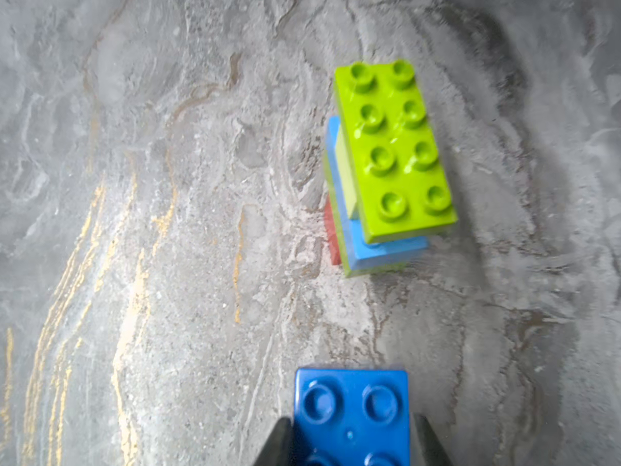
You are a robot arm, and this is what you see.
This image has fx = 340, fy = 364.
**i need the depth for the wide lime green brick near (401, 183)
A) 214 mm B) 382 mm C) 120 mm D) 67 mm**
C

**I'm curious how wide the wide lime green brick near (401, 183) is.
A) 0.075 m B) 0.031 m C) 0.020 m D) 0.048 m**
B

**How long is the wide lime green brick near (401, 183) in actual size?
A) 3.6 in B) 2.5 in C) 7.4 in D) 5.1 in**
B

